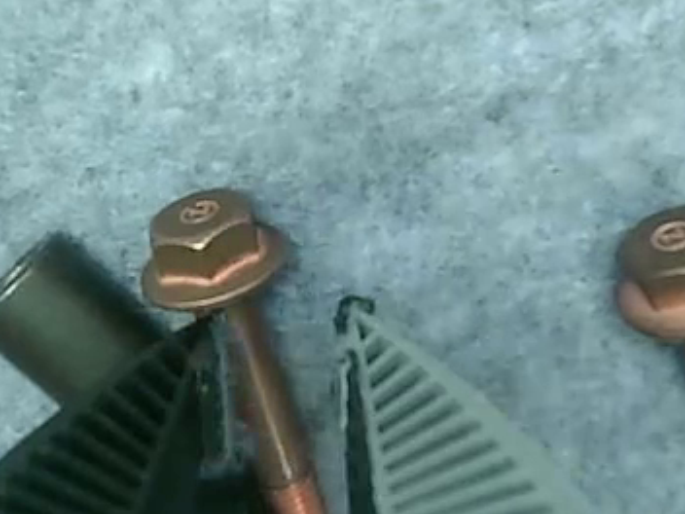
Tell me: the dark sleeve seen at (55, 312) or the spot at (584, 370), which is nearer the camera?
The dark sleeve seen at (55, 312)
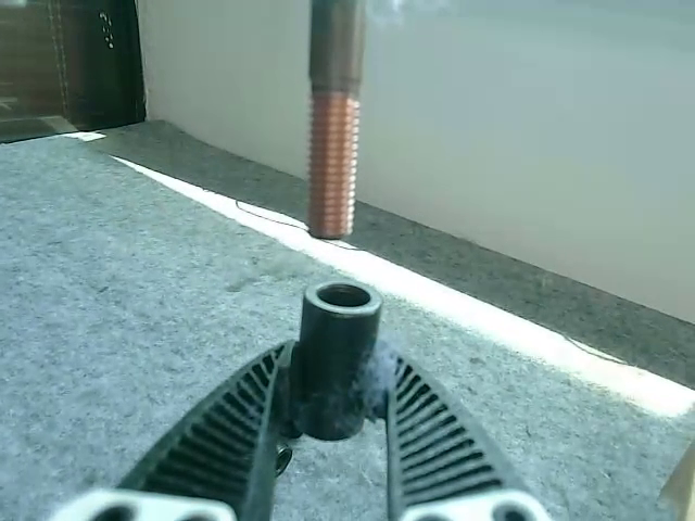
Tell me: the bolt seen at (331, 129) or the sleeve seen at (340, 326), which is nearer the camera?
The bolt
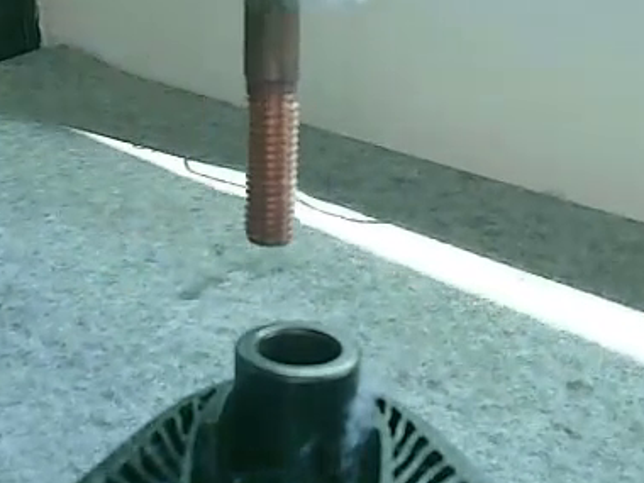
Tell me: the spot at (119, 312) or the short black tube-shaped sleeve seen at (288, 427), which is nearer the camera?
The short black tube-shaped sleeve seen at (288, 427)
